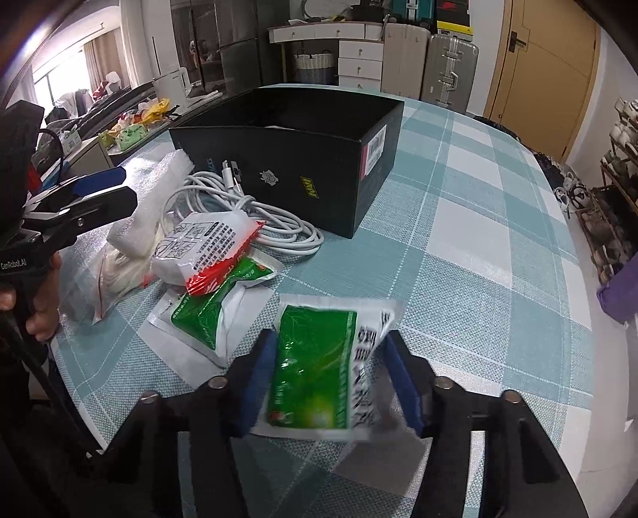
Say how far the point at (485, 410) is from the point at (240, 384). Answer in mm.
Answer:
86 millimeters
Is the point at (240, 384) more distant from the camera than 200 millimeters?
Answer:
No
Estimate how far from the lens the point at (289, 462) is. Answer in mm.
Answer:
92 millimeters
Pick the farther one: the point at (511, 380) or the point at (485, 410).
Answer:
The point at (511, 380)
